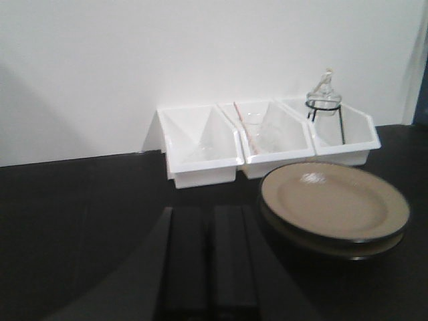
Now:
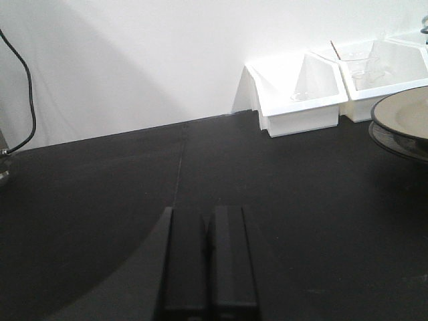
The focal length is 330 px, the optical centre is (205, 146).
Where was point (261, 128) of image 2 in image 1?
[168, 177]
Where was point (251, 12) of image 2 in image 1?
[166, 63]
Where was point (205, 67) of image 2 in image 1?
[118, 108]
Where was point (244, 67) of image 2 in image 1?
[156, 112]
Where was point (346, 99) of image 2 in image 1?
[242, 162]
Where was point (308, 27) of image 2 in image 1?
[217, 83]
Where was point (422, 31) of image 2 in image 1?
[305, 103]
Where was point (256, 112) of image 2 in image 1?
[165, 155]
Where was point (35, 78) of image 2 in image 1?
out of view
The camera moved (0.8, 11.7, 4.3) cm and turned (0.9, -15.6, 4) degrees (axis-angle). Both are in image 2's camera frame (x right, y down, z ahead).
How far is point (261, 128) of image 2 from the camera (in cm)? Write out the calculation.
Same point in image 1: (168, 177)
Lens distortion: small
Without the rotation = (168, 177) rotated by (-0.9, 15.6, -4) degrees = (261, 182)
Parallax in y = 182 - 128 = 54 px
Pixels from centre = 182 - 146 = 36 px
Depth = (focal length · move down - pixels from centre · move ahead) / parallax = (330 · 11.7 - 36 · 4.3) / 54 = (3861 - 154.8) / 54 = 3706.2 / 54 = 68.6 cm
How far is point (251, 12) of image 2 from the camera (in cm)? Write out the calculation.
Same point in image 1: (166, 63)
Lens distortion: small
Without the rotation = (166, 63) rotated by (-0.9, 15.6, -4) degrees = (251, 68)
Parallax in y = 68 - 12 = 56 px
Pixels from centre = 68 - 146 = -78 px
Depth = (focal length · move down - pixels from centre · move ahead) / parallax = (330 · 11.7 - (-78) · 4.3) / 56 = (3861 - (-335.4)) / 56 = 4196.4 / 56 = 74.9 cm
